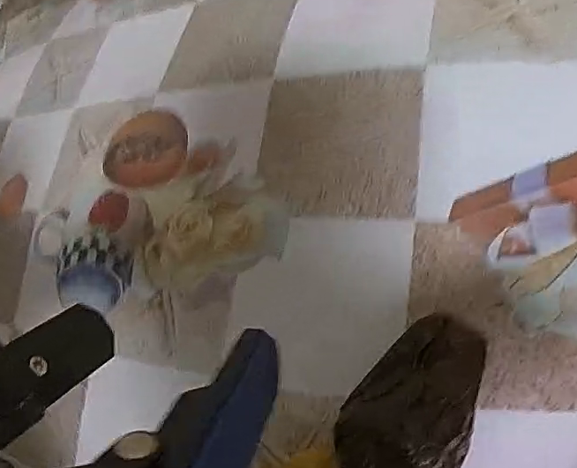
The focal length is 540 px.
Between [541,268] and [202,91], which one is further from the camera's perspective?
[202,91]

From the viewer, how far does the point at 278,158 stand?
209mm

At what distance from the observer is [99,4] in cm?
32.5

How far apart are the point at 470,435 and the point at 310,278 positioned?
0.255ft

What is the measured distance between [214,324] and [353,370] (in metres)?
0.06

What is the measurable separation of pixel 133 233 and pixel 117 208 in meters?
0.02

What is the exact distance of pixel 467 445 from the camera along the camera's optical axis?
135 millimetres

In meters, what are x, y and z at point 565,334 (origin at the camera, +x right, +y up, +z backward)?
(0.081, -0.031, -0.144)

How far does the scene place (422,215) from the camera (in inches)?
6.94

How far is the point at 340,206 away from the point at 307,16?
0.319ft

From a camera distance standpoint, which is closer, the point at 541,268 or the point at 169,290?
the point at 541,268

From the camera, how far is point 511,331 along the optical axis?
152 millimetres

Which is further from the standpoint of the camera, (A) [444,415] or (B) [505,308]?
(B) [505,308]

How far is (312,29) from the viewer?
22.6 cm

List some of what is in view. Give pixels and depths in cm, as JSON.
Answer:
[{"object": "desk", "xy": [504, 113], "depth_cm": 17.3}, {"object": "dark fruit", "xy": [415, 412], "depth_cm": 13.0}]

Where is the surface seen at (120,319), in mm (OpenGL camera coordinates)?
(-72, -36, -219)

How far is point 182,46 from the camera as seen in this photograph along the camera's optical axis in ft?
0.86

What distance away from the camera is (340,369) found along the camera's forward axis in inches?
6.76
